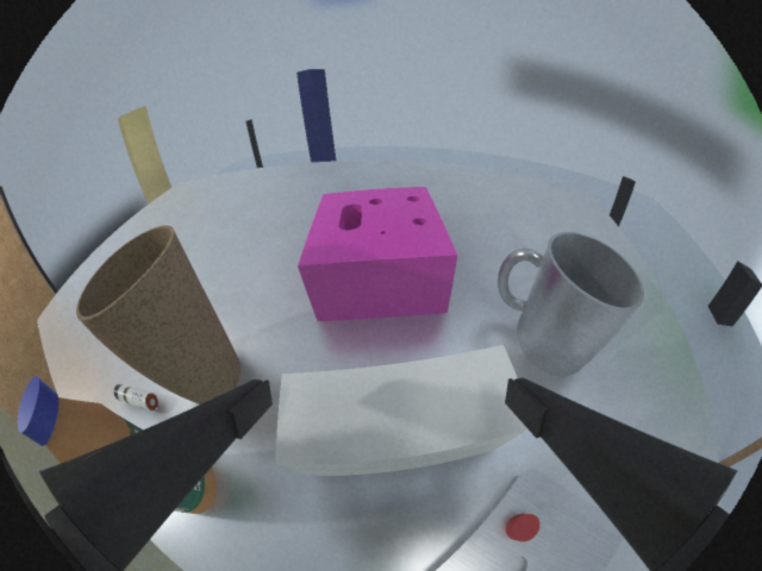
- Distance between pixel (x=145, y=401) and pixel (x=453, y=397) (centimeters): 26
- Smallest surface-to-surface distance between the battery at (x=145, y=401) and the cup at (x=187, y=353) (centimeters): 3
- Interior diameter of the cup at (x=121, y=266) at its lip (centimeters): 8
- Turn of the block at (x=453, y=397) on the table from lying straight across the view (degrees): 6
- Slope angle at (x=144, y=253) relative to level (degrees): 89
